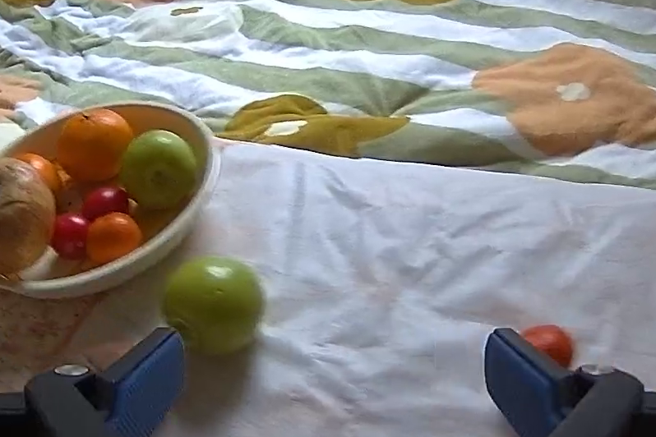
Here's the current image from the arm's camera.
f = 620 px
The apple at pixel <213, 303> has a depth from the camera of 30.3 cm.
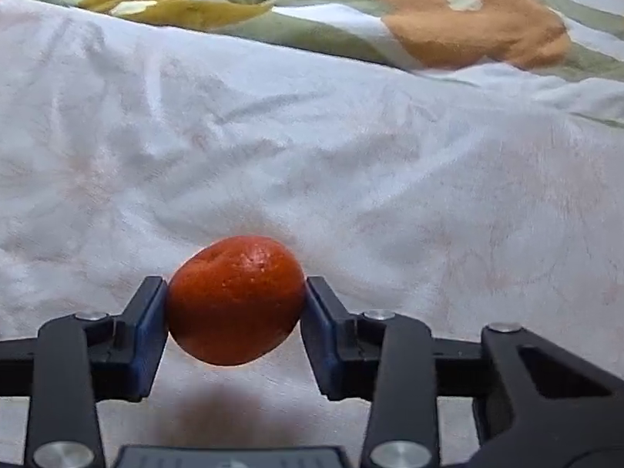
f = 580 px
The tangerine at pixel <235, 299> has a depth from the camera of 12.4 cm.
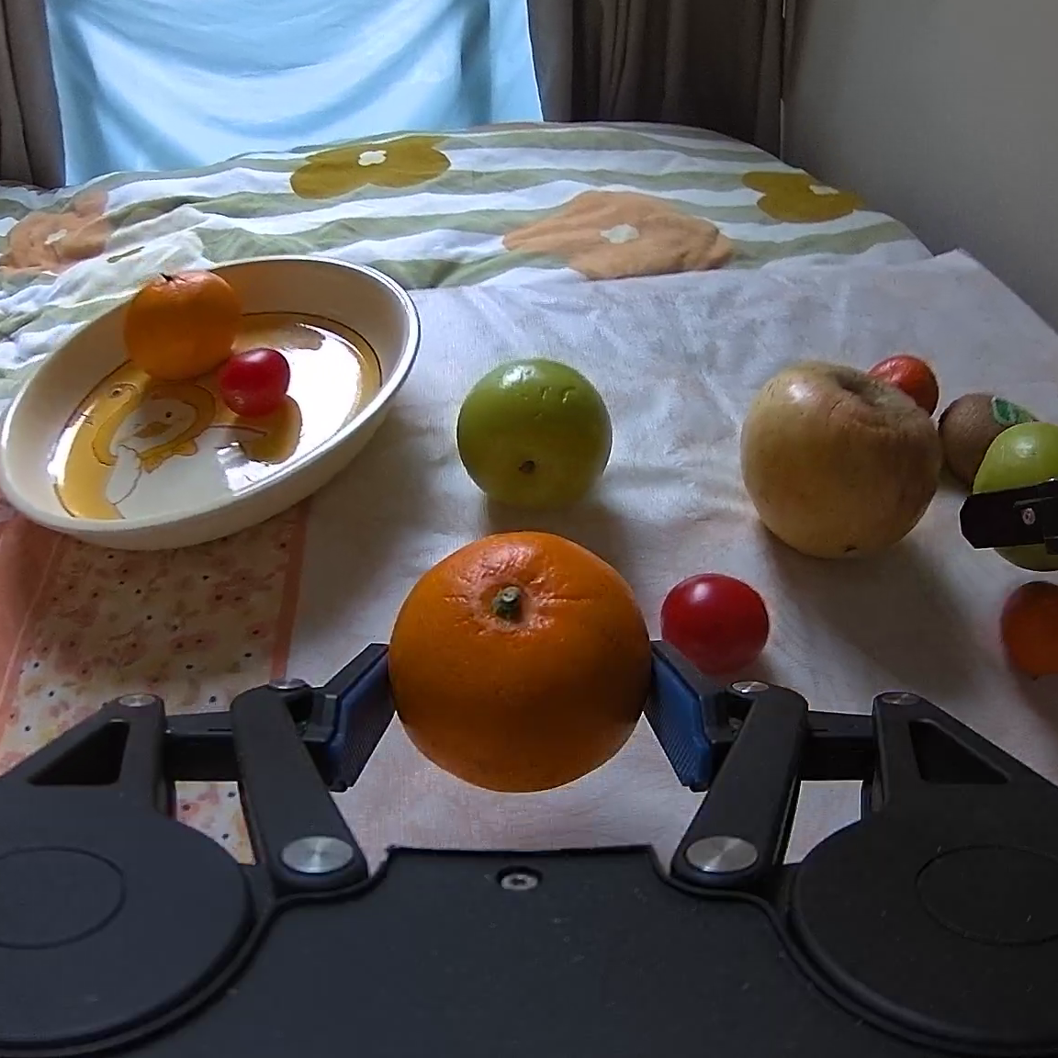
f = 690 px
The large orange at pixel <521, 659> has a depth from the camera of 12.1 cm.
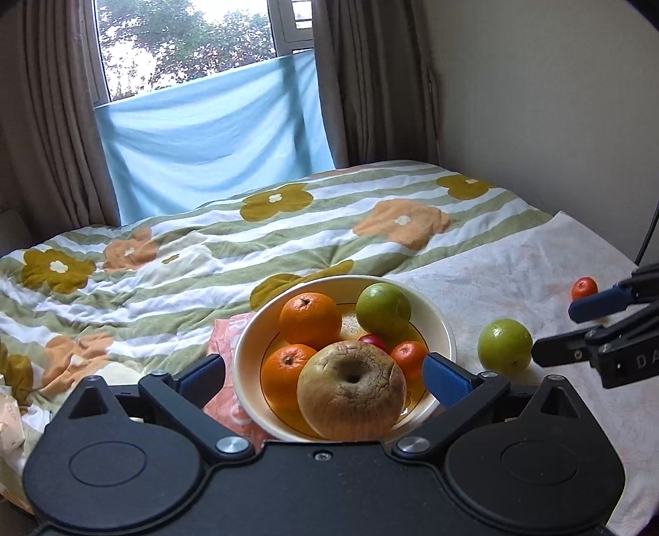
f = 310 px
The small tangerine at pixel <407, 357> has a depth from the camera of 24.5 cm.
